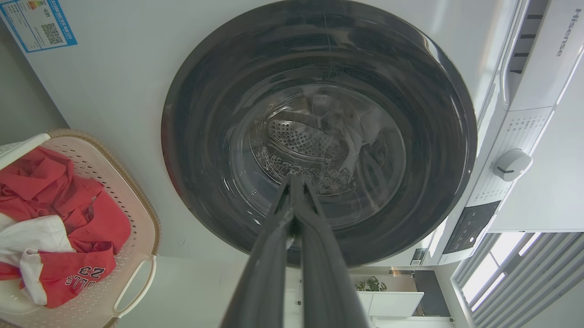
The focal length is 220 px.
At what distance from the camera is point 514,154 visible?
350mm

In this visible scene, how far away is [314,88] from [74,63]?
364 mm

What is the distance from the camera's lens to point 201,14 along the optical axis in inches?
10.48

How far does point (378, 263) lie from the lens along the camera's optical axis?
1.616 ft

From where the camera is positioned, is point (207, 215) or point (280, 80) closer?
point (280, 80)

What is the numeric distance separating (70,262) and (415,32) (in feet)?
1.948

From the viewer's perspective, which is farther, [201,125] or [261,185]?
[261,185]

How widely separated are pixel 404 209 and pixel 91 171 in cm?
52.6

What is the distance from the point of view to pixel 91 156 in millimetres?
342

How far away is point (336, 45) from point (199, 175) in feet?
0.924

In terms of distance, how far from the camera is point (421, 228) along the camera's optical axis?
14.86 inches

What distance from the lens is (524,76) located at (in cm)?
28.4

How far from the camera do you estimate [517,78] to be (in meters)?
0.272

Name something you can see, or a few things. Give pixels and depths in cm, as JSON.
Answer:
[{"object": "control knob", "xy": [512, 164], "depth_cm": 35.3}]

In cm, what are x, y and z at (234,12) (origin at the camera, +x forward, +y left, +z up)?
(26.2, 7.2, 19.9)

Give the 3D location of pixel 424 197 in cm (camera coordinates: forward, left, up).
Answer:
(34.9, -20.9, -3.6)

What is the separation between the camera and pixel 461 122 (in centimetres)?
27.8
